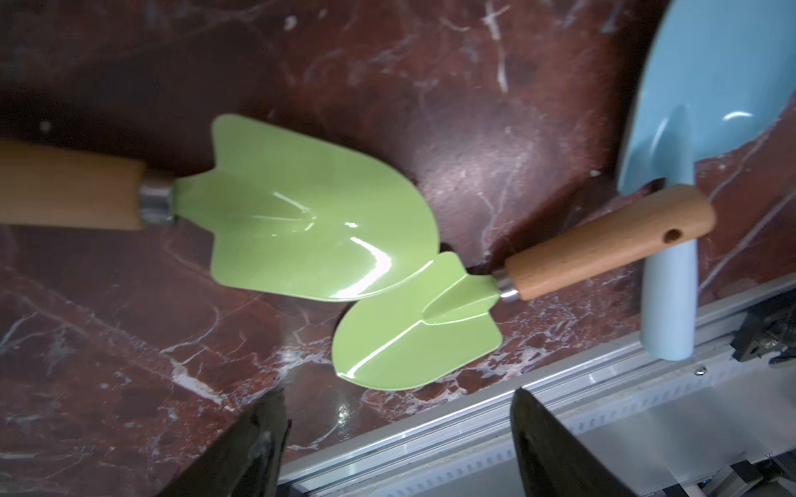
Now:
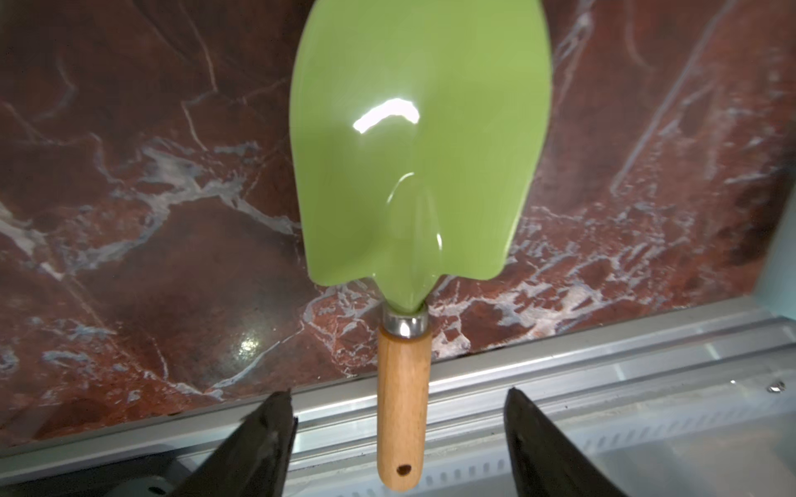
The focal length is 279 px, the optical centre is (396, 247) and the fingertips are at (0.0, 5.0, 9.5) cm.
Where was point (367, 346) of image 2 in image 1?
[401, 405]
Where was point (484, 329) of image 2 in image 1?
[473, 382]
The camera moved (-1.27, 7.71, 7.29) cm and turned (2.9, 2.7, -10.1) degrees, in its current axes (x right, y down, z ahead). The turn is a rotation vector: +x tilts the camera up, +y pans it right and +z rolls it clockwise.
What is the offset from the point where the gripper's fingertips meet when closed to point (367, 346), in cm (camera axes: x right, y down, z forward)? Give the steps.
Same point in image 1: (401, 405)
Lens distortion: small, but non-square pixels can throw off triangulation
Depth by eye: about 13.3 cm
Right of the camera: about -1.4 cm
Down from the camera: about 4.4 cm
From the fingertips = (right, down, depth) - fingertips = (-1.4, 4.4, 13.3) - (0.0, 5.0, 9.5) = (-1.4, -0.6, 3.8) cm
Is that point where the fingertips would close? no
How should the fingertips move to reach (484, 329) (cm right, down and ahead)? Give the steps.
Same point in image 1: (473, 382)
Lens distortion: small, but non-square pixels can throw off triangulation
Depth by eye: about 13.6 cm
Right of the camera: about 4.3 cm
Down from the camera: about 3.7 cm
From the fingertips = (right, down, depth) - fingertips = (4.3, 3.7, 13.6) - (0.0, 5.0, 9.5) = (4.3, -1.3, 4.1) cm
Is that point where the fingertips would close? no
